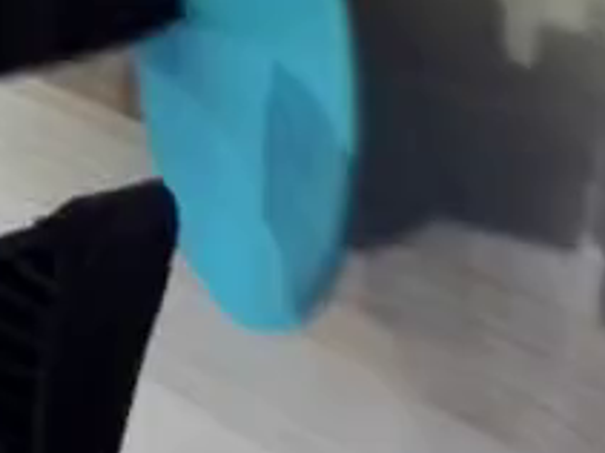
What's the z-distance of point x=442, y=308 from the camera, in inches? about 10.5 in
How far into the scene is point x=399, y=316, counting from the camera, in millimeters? about 278 mm
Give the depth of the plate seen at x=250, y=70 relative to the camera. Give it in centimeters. about 23.9 cm
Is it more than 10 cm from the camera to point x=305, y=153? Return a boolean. true
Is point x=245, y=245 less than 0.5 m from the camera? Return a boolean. true
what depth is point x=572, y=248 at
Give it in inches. about 9.4 in
